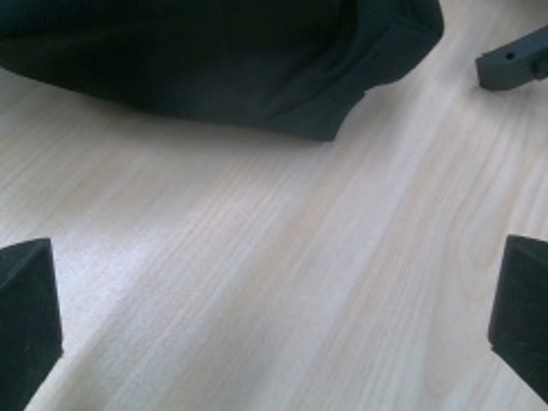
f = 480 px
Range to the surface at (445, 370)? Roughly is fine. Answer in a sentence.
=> The surface at (445, 370) has a depth from the camera of 15 cm.
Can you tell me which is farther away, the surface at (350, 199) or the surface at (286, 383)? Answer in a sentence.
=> Between the surface at (286, 383) and the surface at (350, 199), the one that lies farther from the camera is the surface at (350, 199).
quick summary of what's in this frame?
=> A light wood-grain surface with a dark, fabric-like item at the top, a dark hard-looking part at the upper right, and gripper fingers at the left and right edges.
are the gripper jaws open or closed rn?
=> wide open
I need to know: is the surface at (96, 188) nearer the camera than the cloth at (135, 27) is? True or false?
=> False.
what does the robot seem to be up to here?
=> It looks like the open gripper is positioned over a table near a dark, cloth-like item, possibly to pick it up.
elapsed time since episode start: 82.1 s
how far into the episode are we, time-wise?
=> We're 82.1 s into the episode.
